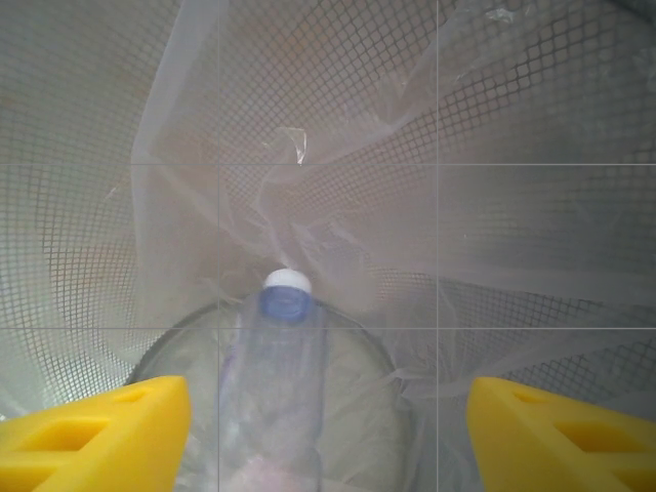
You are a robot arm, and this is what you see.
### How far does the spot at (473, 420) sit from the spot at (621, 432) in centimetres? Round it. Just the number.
3

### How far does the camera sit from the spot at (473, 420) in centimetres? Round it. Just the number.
9

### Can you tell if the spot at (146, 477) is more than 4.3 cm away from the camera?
Yes

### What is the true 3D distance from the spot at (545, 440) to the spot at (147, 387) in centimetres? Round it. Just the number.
7

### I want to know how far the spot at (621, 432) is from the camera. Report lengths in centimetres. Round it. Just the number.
7

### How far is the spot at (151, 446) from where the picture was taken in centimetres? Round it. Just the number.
7

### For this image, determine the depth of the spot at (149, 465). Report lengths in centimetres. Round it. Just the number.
7

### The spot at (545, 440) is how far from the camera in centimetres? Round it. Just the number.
6

